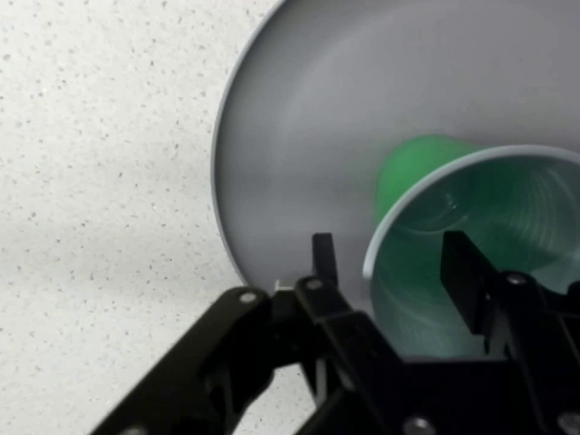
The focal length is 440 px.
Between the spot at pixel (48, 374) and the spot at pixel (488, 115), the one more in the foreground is the spot at pixel (488, 115).
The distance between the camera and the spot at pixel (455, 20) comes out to 221 mm.
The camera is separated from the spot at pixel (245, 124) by 243 mm.
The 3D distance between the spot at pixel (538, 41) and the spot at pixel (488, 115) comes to 43 mm.
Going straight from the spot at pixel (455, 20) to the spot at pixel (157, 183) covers 190 mm.
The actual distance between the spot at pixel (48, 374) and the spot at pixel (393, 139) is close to 294 mm.
